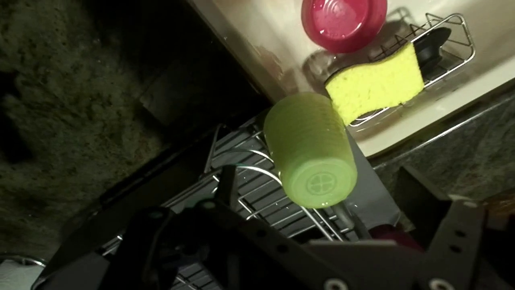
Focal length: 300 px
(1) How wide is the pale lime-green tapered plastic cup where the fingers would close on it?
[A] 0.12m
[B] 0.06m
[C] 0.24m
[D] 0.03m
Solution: [B] 0.06m
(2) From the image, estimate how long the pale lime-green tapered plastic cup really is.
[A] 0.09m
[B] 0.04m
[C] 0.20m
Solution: [A] 0.09m
